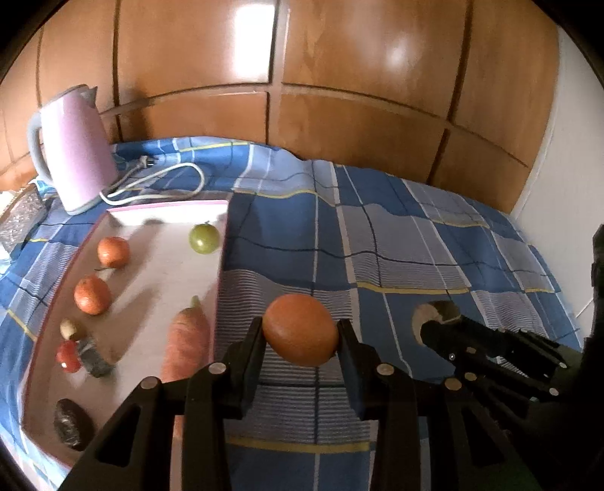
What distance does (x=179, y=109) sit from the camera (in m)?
0.363

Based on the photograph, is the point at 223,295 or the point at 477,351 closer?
the point at 477,351

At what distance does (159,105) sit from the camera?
1.142 feet

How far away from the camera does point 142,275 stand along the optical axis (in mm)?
206

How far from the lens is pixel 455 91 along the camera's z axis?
1.043 ft

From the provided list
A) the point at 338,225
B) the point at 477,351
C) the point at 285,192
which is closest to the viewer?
the point at 477,351

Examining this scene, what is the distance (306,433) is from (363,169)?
1.524 feet

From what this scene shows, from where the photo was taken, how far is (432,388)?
0.067m

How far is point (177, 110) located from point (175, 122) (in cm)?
2.9

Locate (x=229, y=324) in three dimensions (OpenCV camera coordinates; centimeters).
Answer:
(-5.9, 5.1, 18.3)

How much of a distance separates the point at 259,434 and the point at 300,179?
337 millimetres

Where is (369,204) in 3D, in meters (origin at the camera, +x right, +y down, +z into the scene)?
(0.108, -0.090, 0.340)

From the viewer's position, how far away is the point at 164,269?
21.7 centimetres

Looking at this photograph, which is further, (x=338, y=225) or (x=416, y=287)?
(x=338, y=225)

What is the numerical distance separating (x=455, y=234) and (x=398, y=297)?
0.212 metres

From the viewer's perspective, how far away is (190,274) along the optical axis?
0.709ft

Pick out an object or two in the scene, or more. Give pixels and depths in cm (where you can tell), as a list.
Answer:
- white cord (162, 196)
- green fruit (204, 238): 22.3 cm
- pink tray (155, 261): 22.2 cm
- dark avocado (73, 424)
- pink electric kettle (77, 151)
- orange fruit (300, 329): 9.8 cm

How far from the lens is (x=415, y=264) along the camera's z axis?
0.272m
